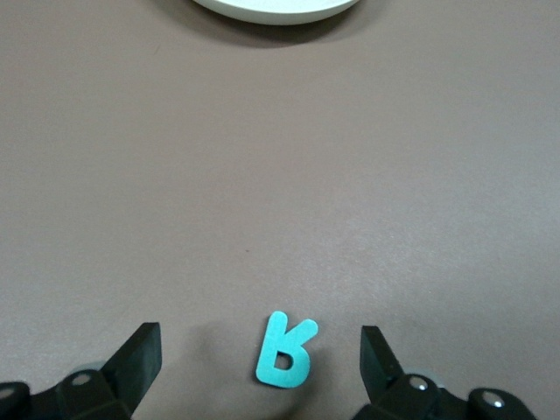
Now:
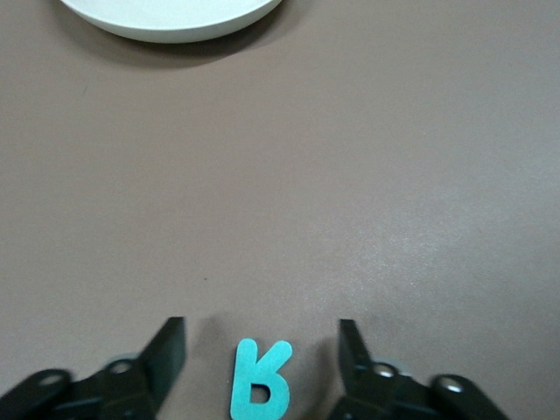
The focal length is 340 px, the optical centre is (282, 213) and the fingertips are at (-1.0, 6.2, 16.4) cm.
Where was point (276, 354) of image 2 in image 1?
[303, 330]
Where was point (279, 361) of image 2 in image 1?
[305, 337]
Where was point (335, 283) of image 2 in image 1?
[363, 278]
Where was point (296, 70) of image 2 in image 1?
[357, 72]
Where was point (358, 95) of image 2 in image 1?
[411, 109]
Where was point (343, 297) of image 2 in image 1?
[367, 292]
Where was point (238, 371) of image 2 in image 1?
[267, 338]
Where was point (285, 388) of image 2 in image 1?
[307, 360]
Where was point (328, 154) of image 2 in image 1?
[375, 159]
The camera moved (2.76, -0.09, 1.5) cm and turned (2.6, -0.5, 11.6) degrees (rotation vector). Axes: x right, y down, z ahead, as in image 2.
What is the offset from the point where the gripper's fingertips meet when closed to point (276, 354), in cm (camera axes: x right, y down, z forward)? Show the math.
Match in image 1: (303, 330)
Lens distortion: small
Without the rotation = (303, 330) rotated by (-2.6, 0.5, -11.6) degrees = (331, 340)
Parallax in x = 331 - 276 = 55 px
Pixels from centre = 331 - 282 = 49 px
Depth = (focal length * move right - pixels from centre * move ahead) / parallax = (340 * 2.76 - 49 * 1.5) / 55 = (938.4 - 73.5) / 55 = 864.9 / 55 = 15.7 cm
Right of the camera = (x - centre x) * depth / focal length = (276 - 282) * 15.7 / 340 = -0.3 cm
Down from the camera = (y - centre y) * depth / focal length = (354 - 213) * 15.7 / 340 = 6.5 cm
From the fingertips = (right, down, depth) - fingertips = (-0.3, 6.5, 15.7) - (-1.0, 6.2, 16.4) = (0.7, 0.3, -0.7) cm
Between the fingers? yes
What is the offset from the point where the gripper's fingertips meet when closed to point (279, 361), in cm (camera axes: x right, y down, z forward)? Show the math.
Match in image 1: (305, 337)
Lens distortion: small
Without the rotation = (305, 337) rotated by (-2.6, 0.5, -11.6) degrees = (335, 347)
Parallax in x = 335 - 279 = 56 px
Pixels from centre = 335 - 282 = 53 px
Depth = (focal length * move right - pixels from centre * move ahead) / parallax = (340 * 2.76 - 53 * 1.5) / 56 = (938.4 - 79.5) / 56 = 858.9 / 56 = 15.3 cm
Right of the camera = (x - centre x) * depth / focal length = (279 - 282) * 15.3 / 340 = -0.1 cm
Down from the camera = (y - centre y) * depth / focal length = (361 - 213) * 15.3 / 340 = 6.7 cm
From the fingertips = (right, down, depth) - fingertips = (-0.1, 6.7, 15.3) - (-1.0, 6.2, 16.4) = (0.9, 0.5, -1.1) cm
Between the fingers? yes
